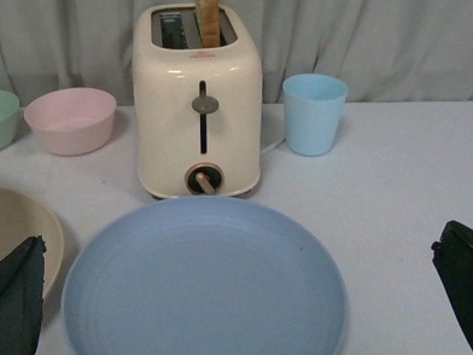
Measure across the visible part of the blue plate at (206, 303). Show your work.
Real size ≈ 22.0 cm
Edge pixels: (63, 306), (345, 306)
Apparent size = 345 - 63 = 282 px
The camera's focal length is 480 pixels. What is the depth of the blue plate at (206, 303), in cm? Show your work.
Distance from the camera = focal length · real size / apparent size = 480 · 22.0 / 282 = 37.4 cm
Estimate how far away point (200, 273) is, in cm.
42.4
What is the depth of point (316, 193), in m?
0.530
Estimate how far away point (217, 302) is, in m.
0.397
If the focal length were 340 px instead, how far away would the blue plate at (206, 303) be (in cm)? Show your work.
Distance from the camera = focal length · real size / apparent size = 340 · 22.0 / 282 = 26.5 cm
